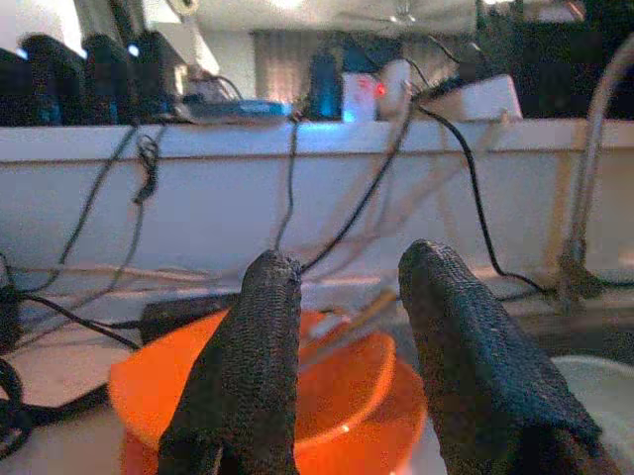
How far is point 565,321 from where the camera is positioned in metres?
0.491

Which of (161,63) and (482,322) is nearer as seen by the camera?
(482,322)

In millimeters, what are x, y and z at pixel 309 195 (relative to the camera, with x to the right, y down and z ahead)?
(-11, -54, 471)

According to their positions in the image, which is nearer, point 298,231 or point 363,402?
point 363,402

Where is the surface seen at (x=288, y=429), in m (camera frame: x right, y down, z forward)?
(-0.005, 0.030, 0.063)

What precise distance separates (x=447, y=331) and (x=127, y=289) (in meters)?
0.481

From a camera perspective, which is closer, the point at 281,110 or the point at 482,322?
the point at 482,322

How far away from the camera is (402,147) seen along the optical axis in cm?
46.9

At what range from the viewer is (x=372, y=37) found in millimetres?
499

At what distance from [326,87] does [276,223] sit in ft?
0.617

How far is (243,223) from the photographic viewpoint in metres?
0.473

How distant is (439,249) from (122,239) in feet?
1.487

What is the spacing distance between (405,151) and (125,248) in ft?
1.144

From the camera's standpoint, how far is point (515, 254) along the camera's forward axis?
54.7cm

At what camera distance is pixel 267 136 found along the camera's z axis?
0.446m

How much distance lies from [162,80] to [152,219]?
0.541 feet

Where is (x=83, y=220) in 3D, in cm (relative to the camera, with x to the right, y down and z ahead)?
(-26.7, -2.5, 45.4)

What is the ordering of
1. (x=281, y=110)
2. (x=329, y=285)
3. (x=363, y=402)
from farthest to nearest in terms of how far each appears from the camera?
(x=329, y=285) → (x=281, y=110) → (x=363, y=402)

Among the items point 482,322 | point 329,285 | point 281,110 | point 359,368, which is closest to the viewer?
point 482,322

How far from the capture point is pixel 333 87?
51.1 cm

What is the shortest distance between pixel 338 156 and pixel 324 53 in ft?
0.484

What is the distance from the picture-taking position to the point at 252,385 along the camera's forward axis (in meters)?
0.061

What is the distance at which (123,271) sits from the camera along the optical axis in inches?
18.56
